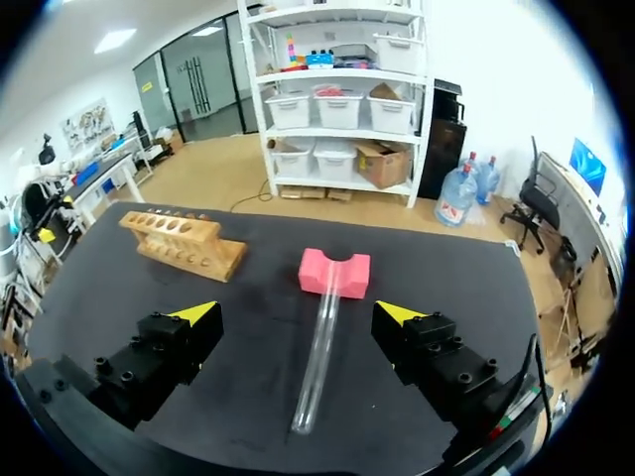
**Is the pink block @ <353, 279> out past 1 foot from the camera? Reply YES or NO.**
NO

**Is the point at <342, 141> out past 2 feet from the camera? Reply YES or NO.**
YES

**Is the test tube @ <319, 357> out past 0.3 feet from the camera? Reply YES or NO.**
YES

